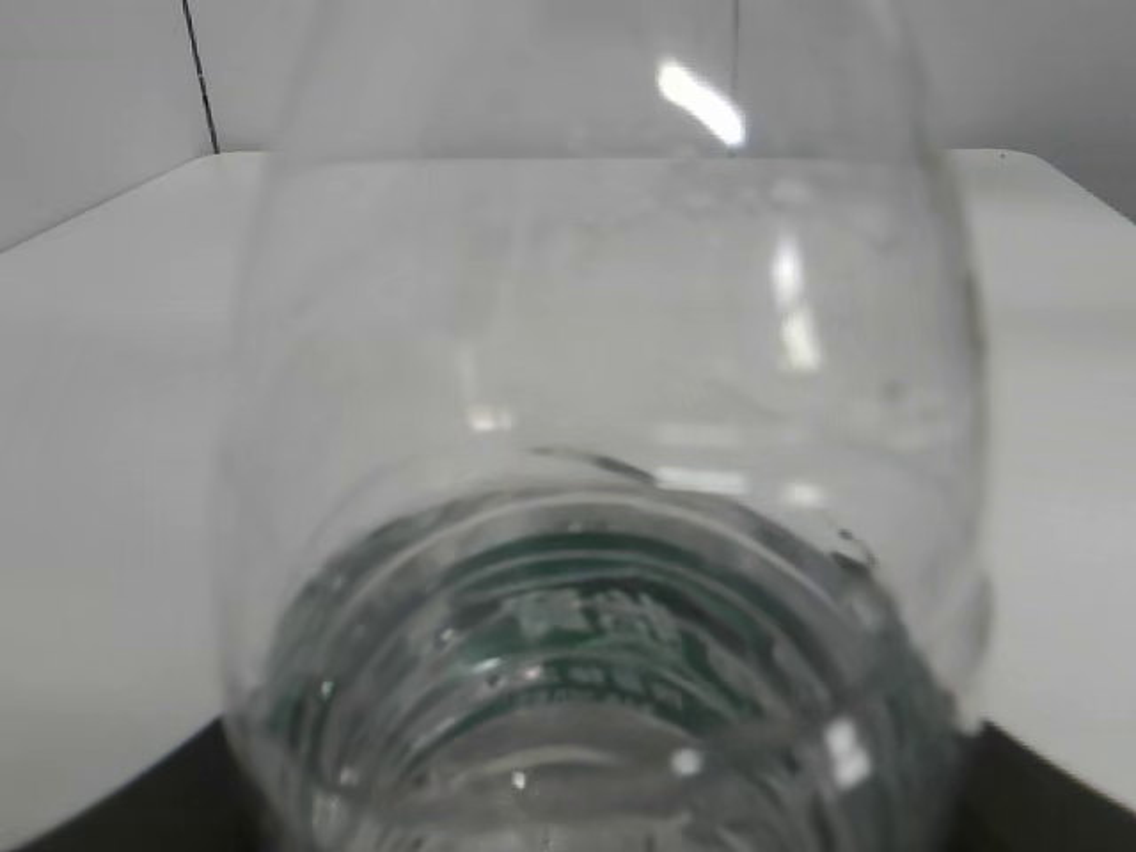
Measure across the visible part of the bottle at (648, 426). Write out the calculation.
Actual size: about 25.5 cm
Endpoints: (228, 426), (982, 426)
Apparent size = 982 - 228 = 754 px
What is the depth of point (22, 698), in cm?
19.7
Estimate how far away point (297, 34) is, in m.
0.650
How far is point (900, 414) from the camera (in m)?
0.303
